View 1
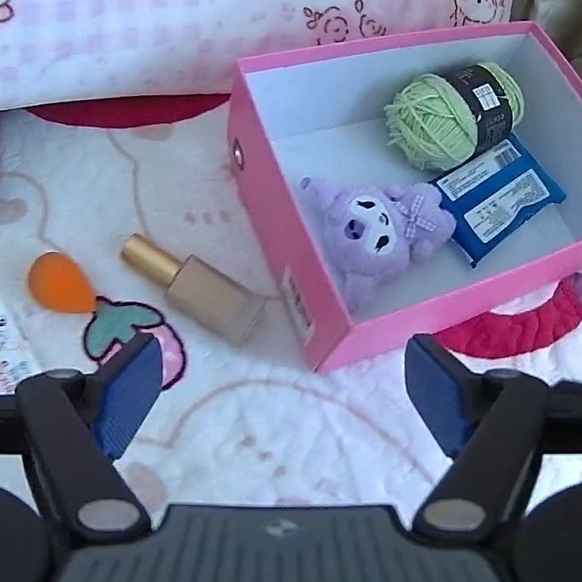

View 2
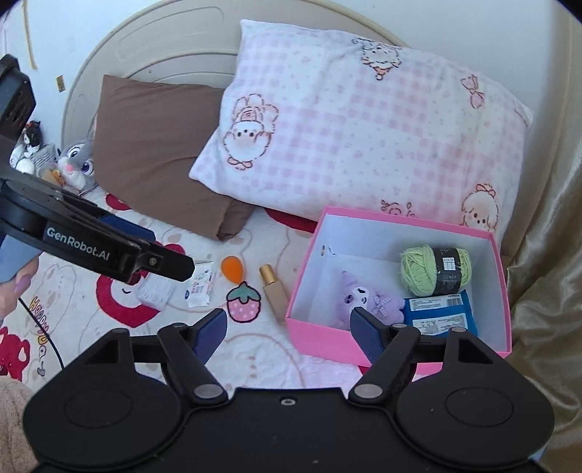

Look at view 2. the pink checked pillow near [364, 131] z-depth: 43 centimetres
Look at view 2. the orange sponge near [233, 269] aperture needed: 5 centimetres
